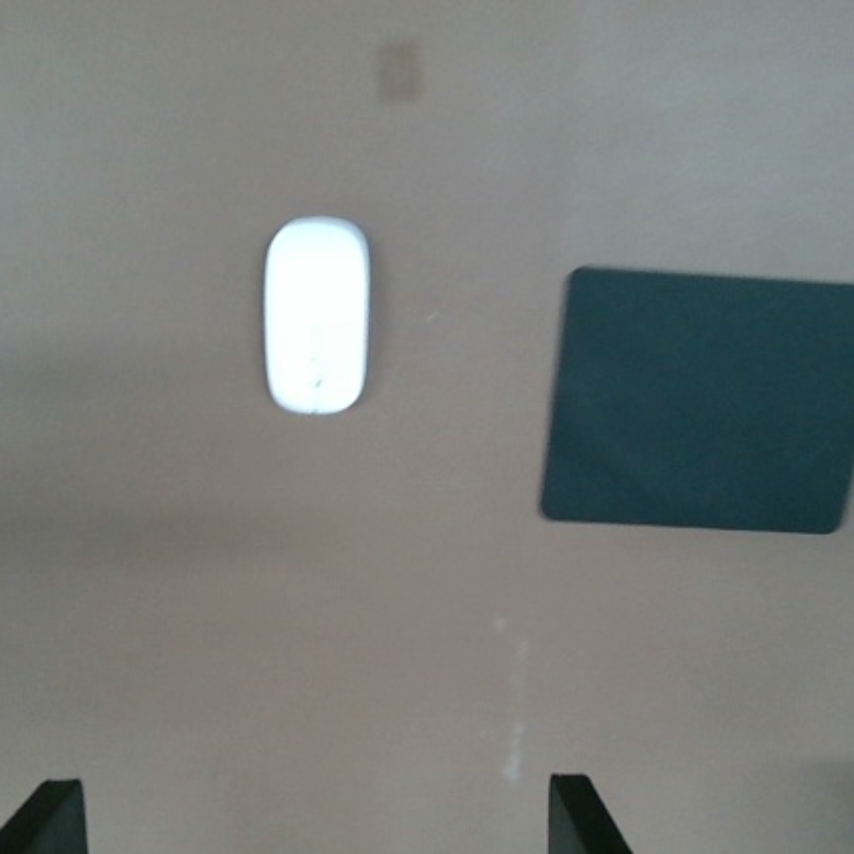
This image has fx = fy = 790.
How far are you from the mouse? Measure from the fingertips.
~348 millimetres
